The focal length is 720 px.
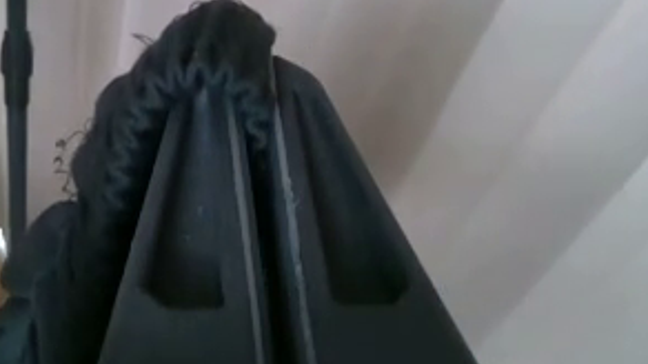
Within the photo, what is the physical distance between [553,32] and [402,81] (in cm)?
16.4

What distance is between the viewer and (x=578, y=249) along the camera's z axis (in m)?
0.879

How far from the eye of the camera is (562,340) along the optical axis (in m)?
0.996

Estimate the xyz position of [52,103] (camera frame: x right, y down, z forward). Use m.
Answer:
(-0.414, -0.118, 1.058)

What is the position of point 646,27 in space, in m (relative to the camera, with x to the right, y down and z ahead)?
(0.274, -0.135, 0.672)

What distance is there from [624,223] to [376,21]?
1.101ft

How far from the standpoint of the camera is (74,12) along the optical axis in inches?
36.94

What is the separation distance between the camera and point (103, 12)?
2.931 ft

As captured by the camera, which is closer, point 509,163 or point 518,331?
point 509,163

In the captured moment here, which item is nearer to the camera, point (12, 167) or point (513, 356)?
point (12, 167)

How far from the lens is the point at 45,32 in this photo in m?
0.949

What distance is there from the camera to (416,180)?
0.882 meters

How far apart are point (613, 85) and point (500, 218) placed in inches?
8.79

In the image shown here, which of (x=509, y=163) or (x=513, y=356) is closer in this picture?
(x=509, y=163)

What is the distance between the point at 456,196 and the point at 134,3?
0.440 m

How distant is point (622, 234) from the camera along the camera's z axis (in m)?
0.844

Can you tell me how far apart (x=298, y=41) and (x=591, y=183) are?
336mm

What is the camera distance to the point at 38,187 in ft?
3.927

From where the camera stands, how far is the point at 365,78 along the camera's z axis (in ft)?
2.677

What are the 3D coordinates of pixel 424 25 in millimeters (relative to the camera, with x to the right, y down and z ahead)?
(99, -158, 750)

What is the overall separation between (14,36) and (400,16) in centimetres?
38.7
